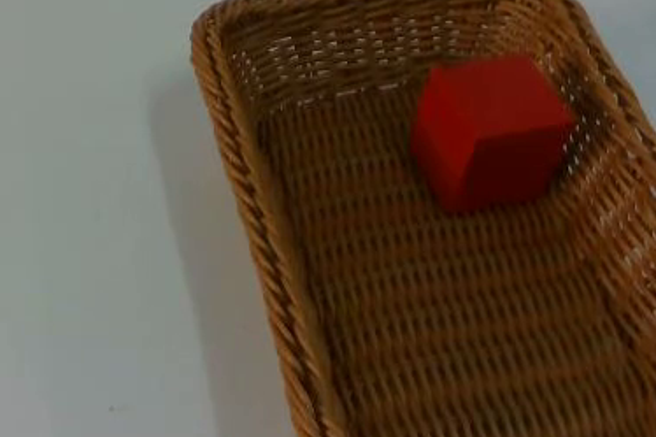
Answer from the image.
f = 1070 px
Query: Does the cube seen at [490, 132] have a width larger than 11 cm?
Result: No
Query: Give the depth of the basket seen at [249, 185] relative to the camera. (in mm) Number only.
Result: 457
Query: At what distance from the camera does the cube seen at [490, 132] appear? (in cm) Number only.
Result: 47
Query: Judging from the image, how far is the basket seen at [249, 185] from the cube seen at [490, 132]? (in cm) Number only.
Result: 11
